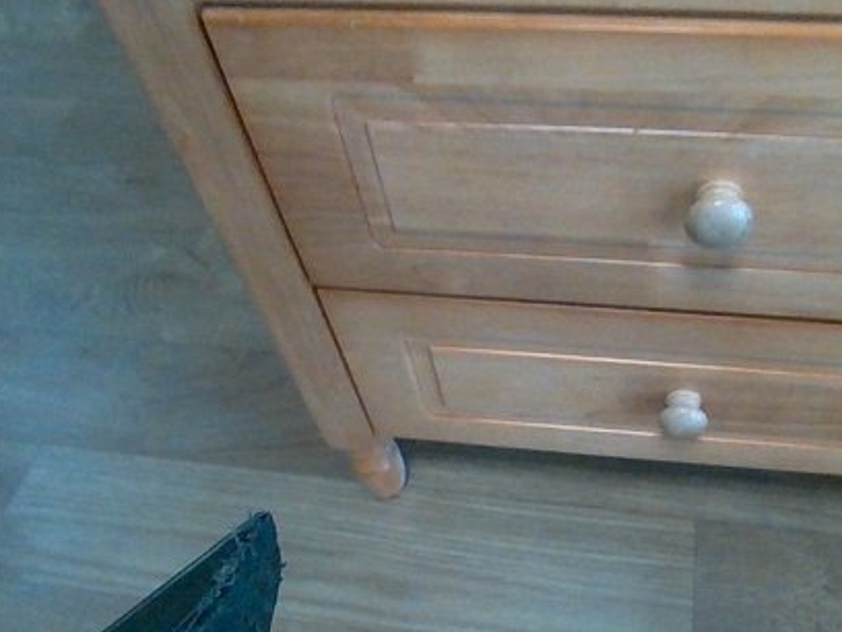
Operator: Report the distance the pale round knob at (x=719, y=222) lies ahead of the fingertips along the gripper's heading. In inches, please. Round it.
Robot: 9
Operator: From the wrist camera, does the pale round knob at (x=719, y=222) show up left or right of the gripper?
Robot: right
